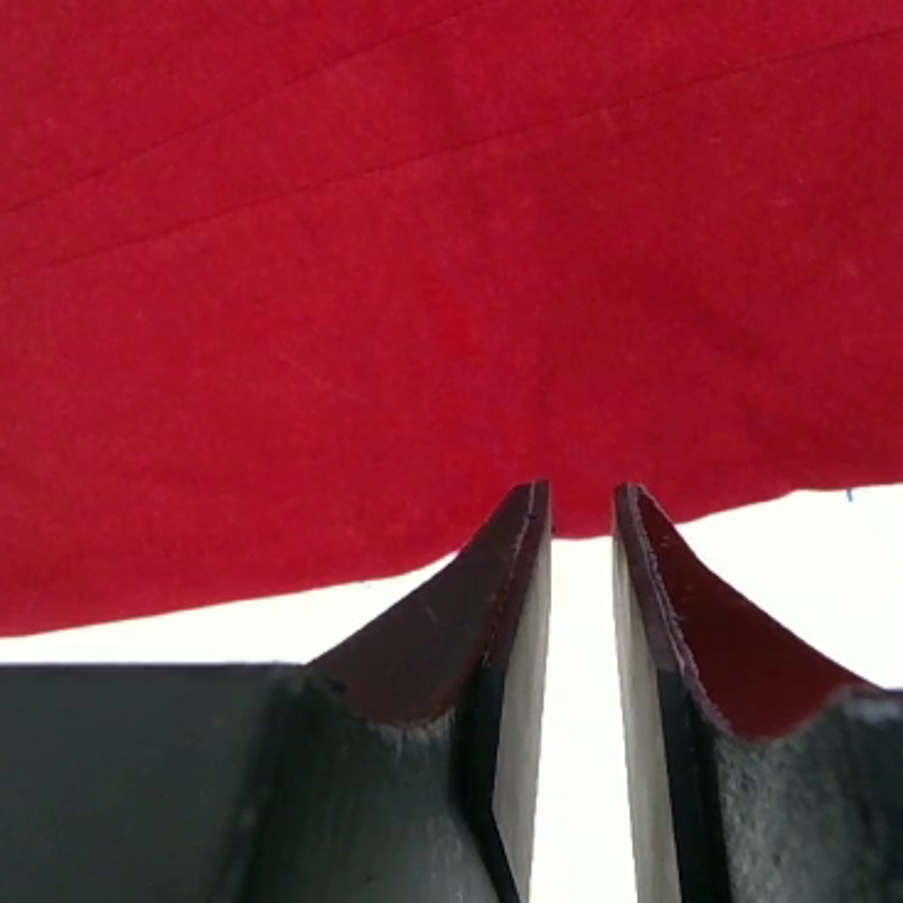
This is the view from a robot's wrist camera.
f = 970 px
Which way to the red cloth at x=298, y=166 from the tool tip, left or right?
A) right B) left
B)
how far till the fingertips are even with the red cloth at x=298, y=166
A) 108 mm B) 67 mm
A)
